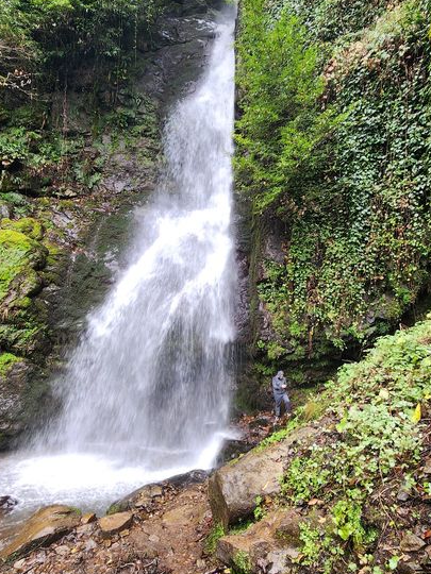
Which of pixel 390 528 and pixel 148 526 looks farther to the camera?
pixel 148 526

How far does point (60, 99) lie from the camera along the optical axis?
43.2 feet

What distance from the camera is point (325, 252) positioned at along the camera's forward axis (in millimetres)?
7267

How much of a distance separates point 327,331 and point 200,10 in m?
17.3

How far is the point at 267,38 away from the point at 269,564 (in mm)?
8378

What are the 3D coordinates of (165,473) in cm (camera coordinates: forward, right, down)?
(639, -93, 349)

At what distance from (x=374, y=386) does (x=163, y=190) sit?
1067 centimetres

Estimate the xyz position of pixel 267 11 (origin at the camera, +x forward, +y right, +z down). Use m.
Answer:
(10.75, 1.45, -7.69)

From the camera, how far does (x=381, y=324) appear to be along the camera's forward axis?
21.4 feet

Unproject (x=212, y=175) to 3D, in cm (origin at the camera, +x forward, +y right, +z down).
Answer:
(1248, -12, -370)

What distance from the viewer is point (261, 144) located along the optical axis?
7528 millimetres

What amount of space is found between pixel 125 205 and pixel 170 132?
12.4 ft

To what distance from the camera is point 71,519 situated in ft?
15.0

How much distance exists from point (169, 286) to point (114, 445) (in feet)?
13.6

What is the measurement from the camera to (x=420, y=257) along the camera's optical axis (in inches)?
242

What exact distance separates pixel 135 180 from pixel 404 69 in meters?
8.76

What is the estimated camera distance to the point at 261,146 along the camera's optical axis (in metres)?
7.58

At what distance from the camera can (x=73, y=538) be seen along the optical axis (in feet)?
13.9

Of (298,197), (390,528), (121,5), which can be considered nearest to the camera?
(390,528)

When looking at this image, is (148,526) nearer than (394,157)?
Yes

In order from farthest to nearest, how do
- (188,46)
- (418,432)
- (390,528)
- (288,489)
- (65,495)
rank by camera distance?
(188,46) → (65,495) → (288,489) → (418,432) → (390,528)

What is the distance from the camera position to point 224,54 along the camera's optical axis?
15.3 meters

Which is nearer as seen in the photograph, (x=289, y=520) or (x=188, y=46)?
(x=289, y=520)
